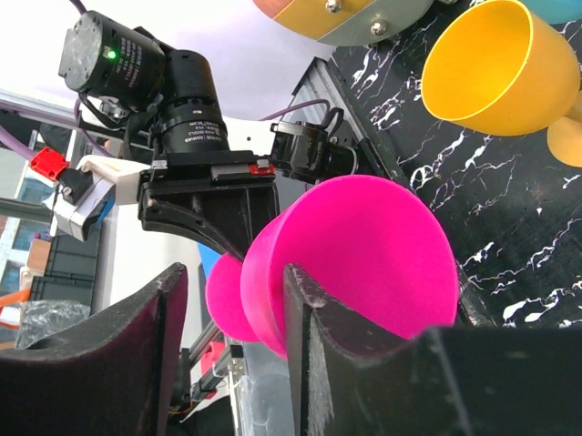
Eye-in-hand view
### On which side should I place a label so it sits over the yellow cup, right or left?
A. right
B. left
A

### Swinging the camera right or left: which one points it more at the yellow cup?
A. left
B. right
B

